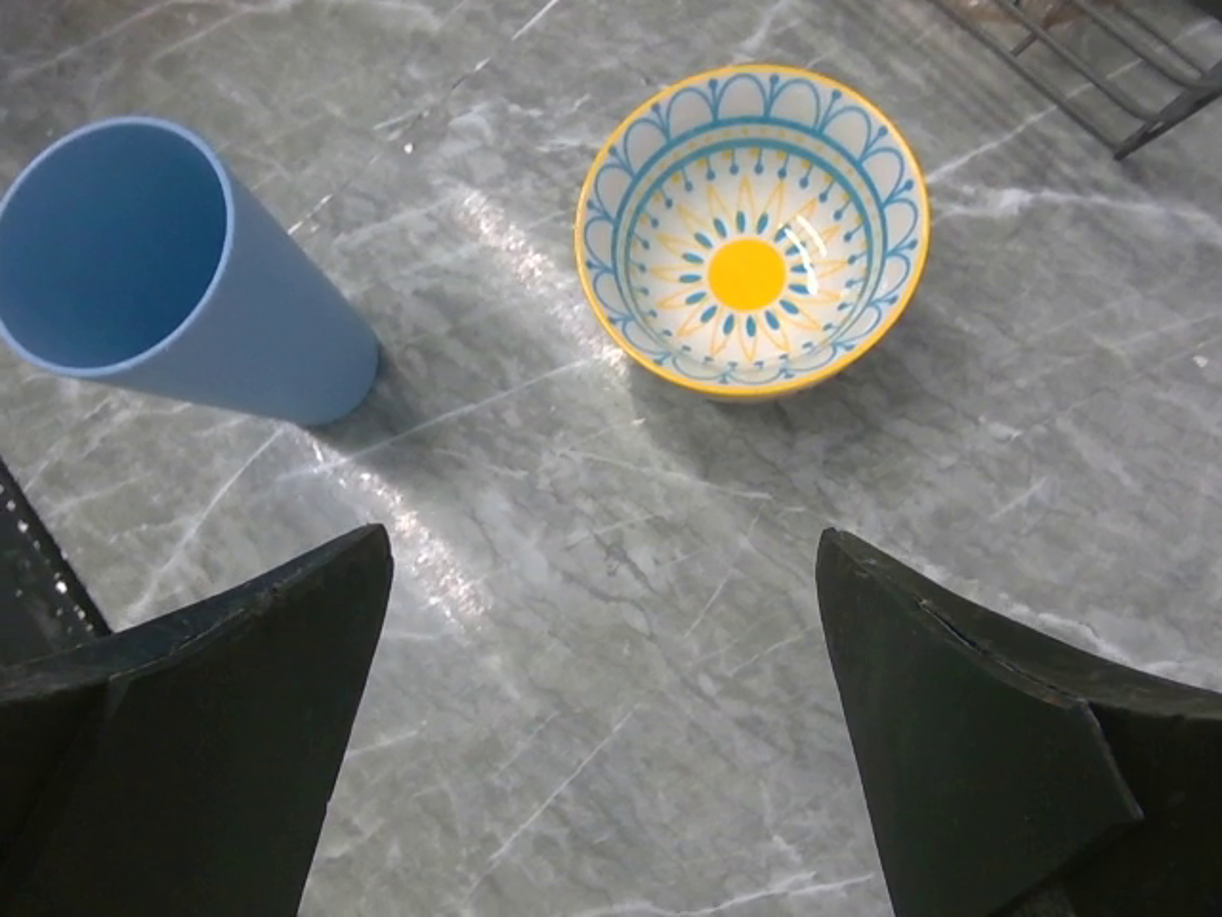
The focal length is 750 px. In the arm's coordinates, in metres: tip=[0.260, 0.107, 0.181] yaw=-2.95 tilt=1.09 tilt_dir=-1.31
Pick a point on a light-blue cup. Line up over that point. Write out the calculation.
Light-blue cup: pixel (149, 277)
Spot straight below the gripper: (671, 583)
Offset right in the picture ≈ -0.196 m
Offset up in the picture ≈ 0.113 m
Picture right, in the arm's axes = (cos(yaw), sin(yaw)) = (cos(-2.95), sin(-2.95)) = (-0.982, -0.190)
Picture up, in the arm's axes = (-sin(yaw), cos(yaw)) = (0.190, -0.982)
Move = offset right × picture right + offset up × picture up = -0.196 × (-0.982, -0.190) + 0.113 × (0.190, -0.982) = (0.214, -0.074) m
Goal = tip + move = (0.260, 0.107) + (0.214, -0.074) = (0.474, 0.033) m
Distance to move = √(0.214² + (-0.074)²) = 0.226 m
Lined up already (within 0.02 m)? 0.226 ≥ 0.02, so no
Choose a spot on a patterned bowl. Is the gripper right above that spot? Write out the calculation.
Patterned bowl: pixel (753, 211)
Spot straight below the gripper: (671, 583)
Offset right in the picture ≈ 0.038 m
Offset up in the picture ≈ 0.148 m
Picture right, in the arm's axes = (cos(yaw), sin(yaw)) = (cos(-2.95), sin(-2.95)) = (-0.982, -0.190)
Picture up, in the arm's axes = (-sin(yaw), cos(yaw)) = (0.190, -0.982)
Move = offset right × picture right + offset up × picture up = 0.038 × (-0.982, -0.190) + 0.148 × (0.190, -0.982) = (-0.009, -0.153) m
Goal = tip + move = (0.260, 0.107) + (-0.009, -0.153) = (0.251, -0.046) m
Distance to move = √((-0.009)² + (-0.153)²) = 0.153 m
Lined up (within 0.02 m)? 0.153 ≥ 0.02, so no
